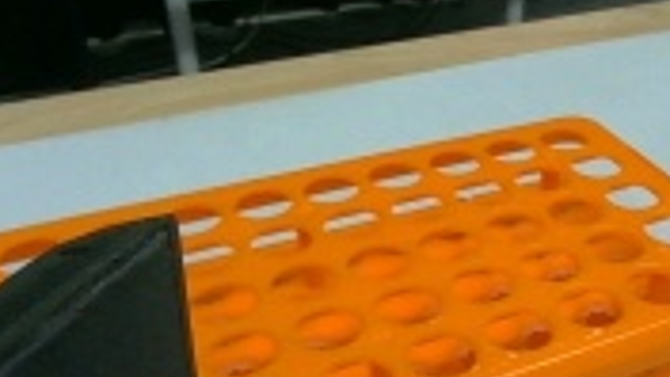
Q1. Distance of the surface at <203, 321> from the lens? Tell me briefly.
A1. 0.234m or so.

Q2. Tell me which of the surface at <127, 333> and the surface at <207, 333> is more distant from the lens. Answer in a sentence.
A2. My answer is the surface at <207, 333>.

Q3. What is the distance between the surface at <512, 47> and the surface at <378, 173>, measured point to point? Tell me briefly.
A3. Around 0.303m, point to point.

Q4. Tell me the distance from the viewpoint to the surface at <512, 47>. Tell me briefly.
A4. About 0.561m from the camera.

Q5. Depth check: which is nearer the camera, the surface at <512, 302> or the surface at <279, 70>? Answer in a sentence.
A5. The closer one is the surface at <512, 302>.

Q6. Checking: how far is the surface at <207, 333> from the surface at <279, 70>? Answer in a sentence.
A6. My estimate is 0.339m.

